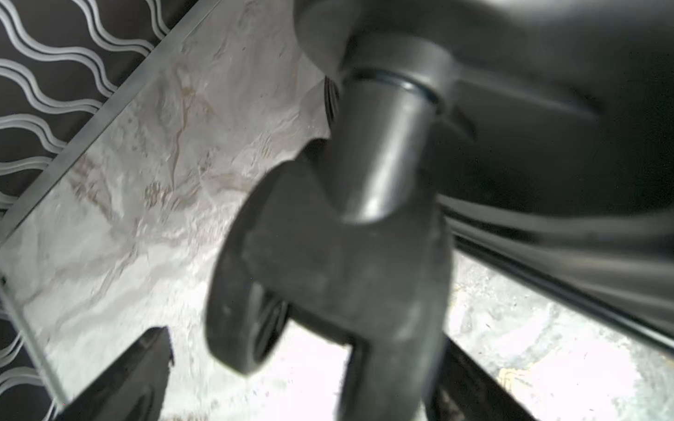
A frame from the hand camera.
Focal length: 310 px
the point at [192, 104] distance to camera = 26.3 cm.
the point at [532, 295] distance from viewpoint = 23.8 cm.
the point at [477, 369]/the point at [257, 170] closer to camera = The point at [477, 369].
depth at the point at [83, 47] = 23.7 cm.
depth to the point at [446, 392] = 8.5 cm.
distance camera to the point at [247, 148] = 25.8 cm.
